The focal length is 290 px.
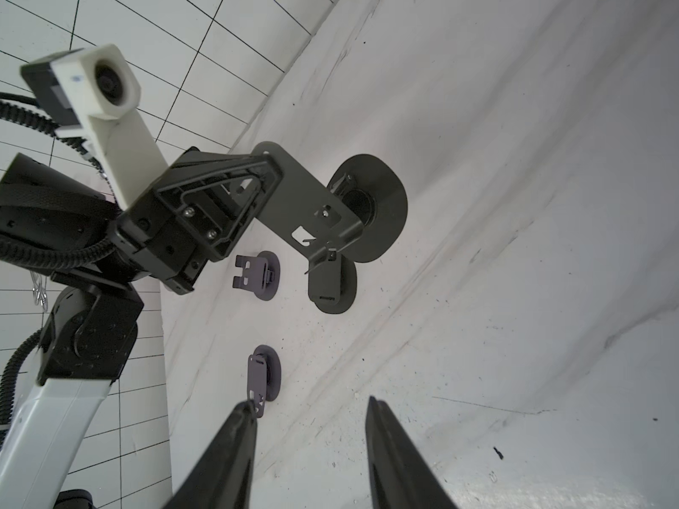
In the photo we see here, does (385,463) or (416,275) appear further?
(416,275)

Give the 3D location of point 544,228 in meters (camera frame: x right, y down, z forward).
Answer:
(0.173, -0.021, 0.265)

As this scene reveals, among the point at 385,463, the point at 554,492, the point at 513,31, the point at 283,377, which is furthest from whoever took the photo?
the point at 283,377

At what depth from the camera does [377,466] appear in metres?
0.081

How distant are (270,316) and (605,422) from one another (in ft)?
1.321

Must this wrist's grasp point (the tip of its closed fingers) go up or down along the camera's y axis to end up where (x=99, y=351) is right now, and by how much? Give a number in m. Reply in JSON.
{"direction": "down", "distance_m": 0.026}

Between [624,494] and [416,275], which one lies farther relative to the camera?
[416,275]

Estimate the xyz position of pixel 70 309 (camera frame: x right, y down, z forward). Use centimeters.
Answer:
(-21.5, 4.1, 20.5)

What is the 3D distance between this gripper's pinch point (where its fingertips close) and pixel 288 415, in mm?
389

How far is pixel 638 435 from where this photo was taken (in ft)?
0.724

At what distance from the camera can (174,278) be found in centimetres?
19.2

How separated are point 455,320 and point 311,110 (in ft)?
1.203

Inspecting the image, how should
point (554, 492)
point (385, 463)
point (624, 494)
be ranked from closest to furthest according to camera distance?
point (385, 463)
point (624, 494)
point (554, 492)

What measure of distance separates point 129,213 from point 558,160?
0.333 meters

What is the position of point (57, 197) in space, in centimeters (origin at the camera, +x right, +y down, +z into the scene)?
(-19.9, -3.7, 18.0)

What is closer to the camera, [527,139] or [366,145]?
[527,139]

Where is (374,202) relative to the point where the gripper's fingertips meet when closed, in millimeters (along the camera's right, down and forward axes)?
(38, -91, 146)

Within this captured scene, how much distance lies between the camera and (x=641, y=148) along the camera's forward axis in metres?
0.235

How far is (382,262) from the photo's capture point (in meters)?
0.357

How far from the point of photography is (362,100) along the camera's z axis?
40.3 cm

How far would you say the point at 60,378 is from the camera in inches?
8.13

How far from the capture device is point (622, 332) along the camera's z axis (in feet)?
0.756

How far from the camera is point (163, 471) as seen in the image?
0.711 meters

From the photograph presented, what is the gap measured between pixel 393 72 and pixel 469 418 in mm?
377

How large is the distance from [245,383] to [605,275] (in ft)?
1.653

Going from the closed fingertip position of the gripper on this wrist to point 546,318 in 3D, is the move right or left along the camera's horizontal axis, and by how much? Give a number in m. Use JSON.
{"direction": "right", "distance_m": 0.180}

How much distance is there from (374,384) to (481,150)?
10.48 inches
